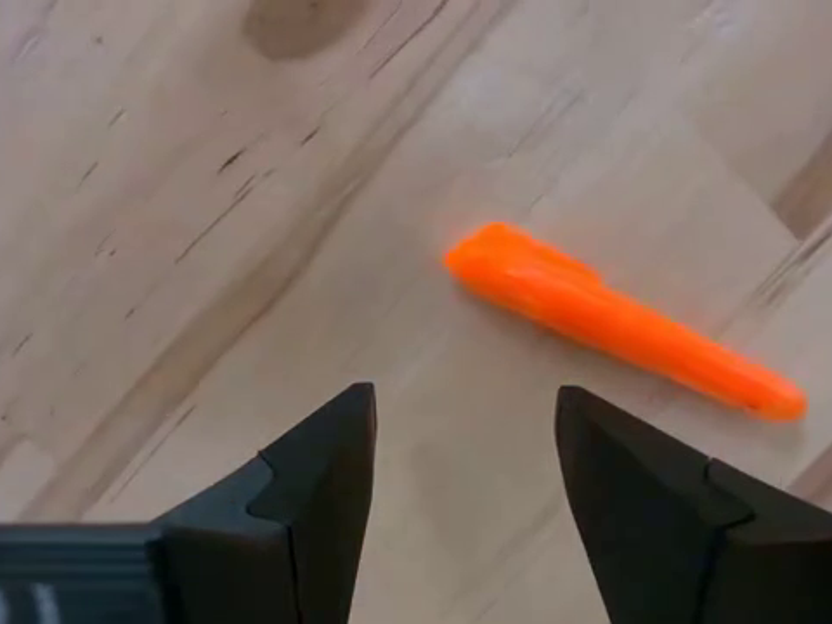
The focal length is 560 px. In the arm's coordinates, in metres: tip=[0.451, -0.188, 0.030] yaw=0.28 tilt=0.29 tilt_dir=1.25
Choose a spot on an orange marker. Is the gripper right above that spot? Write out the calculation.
Orange marker: at (519, 274)
Where the gripper would land: (458, 394)
Error right in the image ≈ 0.010 m
Error up in the image ≈ 0.027 m
Image right, in the arm's axes = (cos(yaw), sin(yaw)) = (cos(0.28), sin(0.28)) = (0.961, 0.276)
Image up, in the arm's axes = (-sin(yaw), cos(yaw)) = (-0.276, 0.961)
Move = error right · image right + error up · image up = 0.010 · (0.961, 0.276) + 0.027 · (-0.276, 0.961) = (0.002, 0.029) m
Target = tip + move = (0.451, -0.188) + (0.002, 0.029) = (0.453, -0.159) m
Distance to move = √(0.002² + 0.029²) = 0.029 m
Lined up (within 0.02 m)? 0.029 ≥ 0.02, so no
